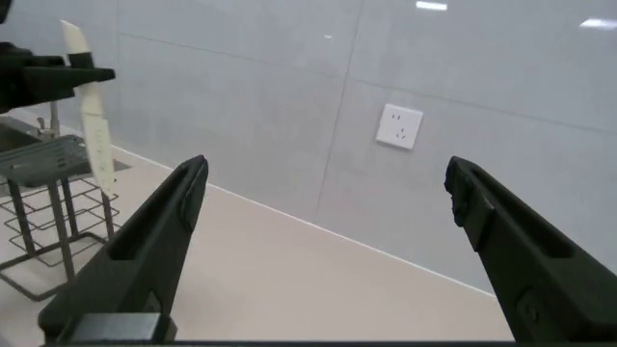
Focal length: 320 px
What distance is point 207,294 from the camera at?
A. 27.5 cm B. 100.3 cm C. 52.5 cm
C.
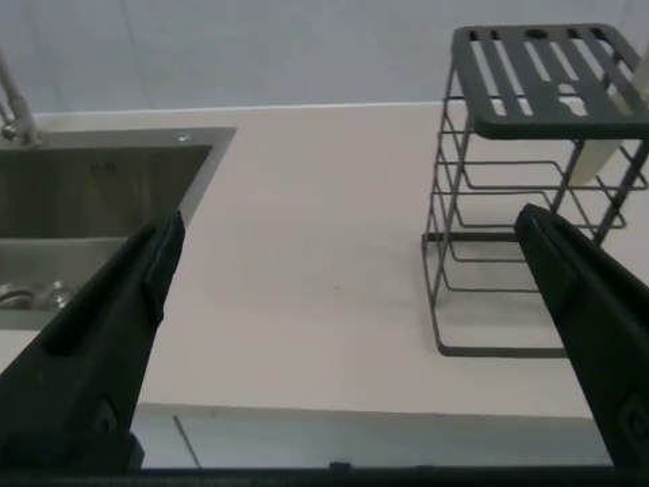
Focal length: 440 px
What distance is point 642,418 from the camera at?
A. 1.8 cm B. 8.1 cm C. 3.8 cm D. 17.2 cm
B.
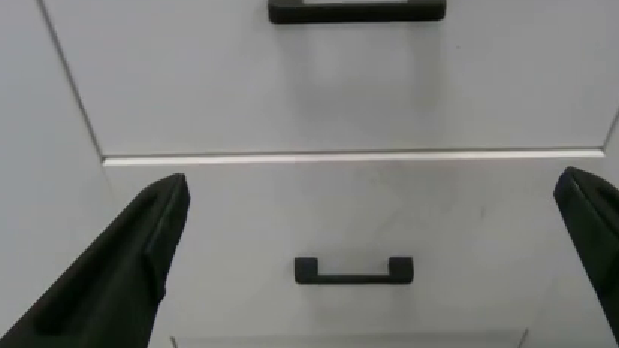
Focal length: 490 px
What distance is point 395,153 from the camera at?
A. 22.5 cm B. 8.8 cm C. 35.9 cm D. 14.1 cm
C.
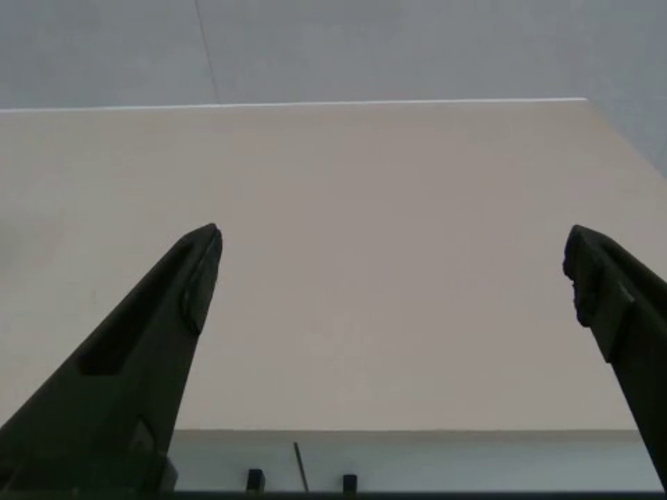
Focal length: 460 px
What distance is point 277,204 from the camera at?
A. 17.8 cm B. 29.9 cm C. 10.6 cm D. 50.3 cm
D.
